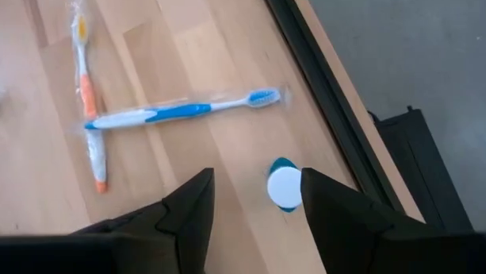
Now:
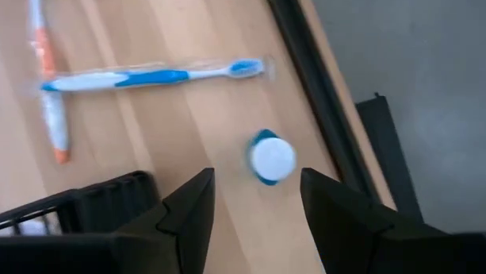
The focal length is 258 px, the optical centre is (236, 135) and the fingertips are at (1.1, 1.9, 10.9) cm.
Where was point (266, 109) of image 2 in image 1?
[286, 136]
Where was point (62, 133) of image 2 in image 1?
[101, 166]
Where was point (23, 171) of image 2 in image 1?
[70, 201]
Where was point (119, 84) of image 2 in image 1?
[149, 120]
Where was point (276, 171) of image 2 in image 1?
[290, 199]
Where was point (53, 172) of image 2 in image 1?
[94, 202]
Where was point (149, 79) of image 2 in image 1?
[175, 114]
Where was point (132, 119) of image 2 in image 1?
[162, 150]
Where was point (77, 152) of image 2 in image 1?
[114, 182]
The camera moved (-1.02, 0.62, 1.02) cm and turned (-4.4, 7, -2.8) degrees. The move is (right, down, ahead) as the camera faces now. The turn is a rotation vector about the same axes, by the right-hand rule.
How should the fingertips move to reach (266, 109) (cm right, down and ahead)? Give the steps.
Match in image 1: (286, 136)
Lens distortion: small
Corrected for the turn = (286, 136) rotated by (4.4, -7, 2.8) degrees = (254, 118)
Parallax in x = 254 - 266 = -12 px
Pixels from centre = 254 - 236 = 18 px
Depth = (focal length * move right - pixels from centre * move ahead) / parallax = (258 * (-1.02) - 18 * 1.02) / (-12) = (-263.16 - 18.36) / (-12) = -281.52 / (-12) = 23.5 cm
Right of the camera = (x - centre x) * depth / focal length = (266 - 236) * 23.5 / 258 = 2.7 cm
Down from the camera = (y - centre y) * depth / focal length = (109 - 135) * 23.5 / 258 = -2.4 cm
From the fingertips = (right, down, depth) - fingertips = (2.7, -2.4, 23.5) - (1.1, 1.9, 10.9) = (1.6, -4.3, 12.6) cm
Between the fingers? no
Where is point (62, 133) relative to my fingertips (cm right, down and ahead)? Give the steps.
Match in image 1: (101, 166)
Lens distortion: small
Corrected for the turn = (101, 166) rotated by (4.4, -7, 2.8) degrees = (58, 140)
Parallax in y = 140 - 133 = 7 px, too small to triangulate
Depth ≈ 21.9 cm
Right of the camera = (x - centre x) * depth / focal length = (62 - 236) * 21.9 / 258 = -14.8 cm
Down from the camera = (y - centre y) * depth / focal length = (133 - 135) * 21.9 / 258 = -0.2 cm
From the fingertips = (right, down, depth) - fingertips = (-14.8, -0.2, 21.9) - (1.1, 1.9, 10.9) = (-15.9, -2.1, 11.0) cm
Between the fingers? no
